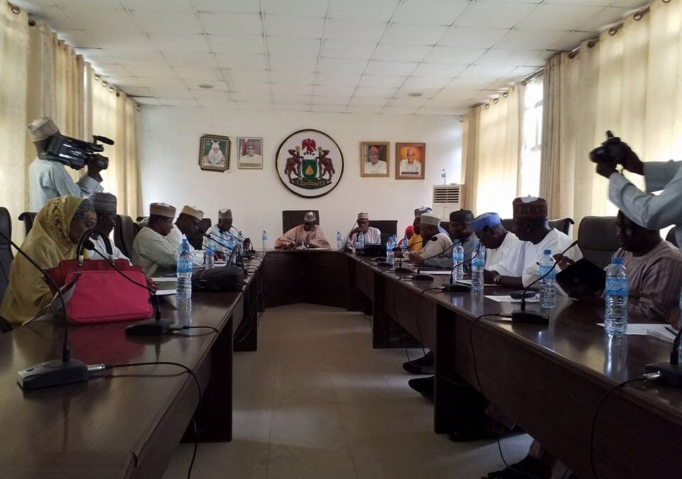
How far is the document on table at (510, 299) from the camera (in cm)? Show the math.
Edge pixels: (484, 296), (539, 296)
True size ~ 22.2 cm
Size in the image = 539 - 484 = 55 px
Focal length ~ 480 px
Depth = focal length * true size / size in the image = 480 * 22.2 / 55 = 193.7 cm
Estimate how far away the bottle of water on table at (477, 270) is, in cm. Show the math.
Edge pixels: (478, 241), (476, 292)
True size ~ 25.2 cm
Size in the image = sqrt((478 - 476)**2 + (292 - 241)**2) = 51 px
Depth = focal length * true size / size in the image = 480 * 25.2 / 51 = 237.2 cm
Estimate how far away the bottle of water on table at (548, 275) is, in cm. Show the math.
Edge pixels: (547, 249), (548, 308)
True size ~ 23.1 cm
Size in the image = sqrt((548 - 547)**2 + (308 - 249)**2) = 59 px
Depth = focal length * true size / size in the image = 480 * 23.1 / 59 = 187.9 cm
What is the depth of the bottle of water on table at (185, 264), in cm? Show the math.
Edge pixels: (184, 236), (184, 301)
True size ~ 26.1 cm
Size in the image = 301 - 236 = 65 px
Depth = focal length * true size / size in the image = 480 * 26.1 / 65 = 192.7 cm
